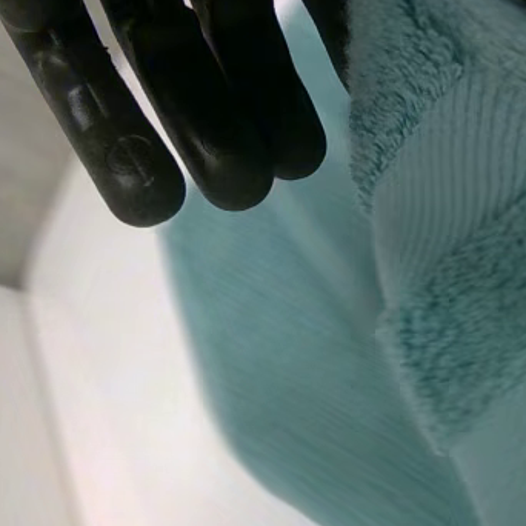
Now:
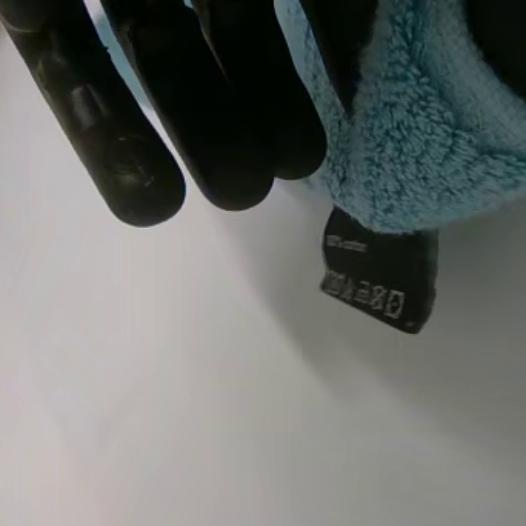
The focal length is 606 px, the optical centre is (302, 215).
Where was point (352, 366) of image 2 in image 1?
out of view
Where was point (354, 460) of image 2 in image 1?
out of view
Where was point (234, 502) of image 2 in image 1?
out of view
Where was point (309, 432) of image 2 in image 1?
out of view
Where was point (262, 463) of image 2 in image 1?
out of view
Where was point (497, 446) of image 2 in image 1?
out of view
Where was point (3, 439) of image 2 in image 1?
out of view
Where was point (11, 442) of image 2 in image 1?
out of view
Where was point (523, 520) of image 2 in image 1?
out of view
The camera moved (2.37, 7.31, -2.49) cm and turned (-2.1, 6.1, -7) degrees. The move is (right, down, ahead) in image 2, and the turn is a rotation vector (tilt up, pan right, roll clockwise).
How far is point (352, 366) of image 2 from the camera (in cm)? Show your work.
Match in image 1: out of view, so can't triangulate
Depth: about 17.8 cm
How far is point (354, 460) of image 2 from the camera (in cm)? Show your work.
Match in image 1: out of view, so can't triangulate
Depth: about 16.8 cm
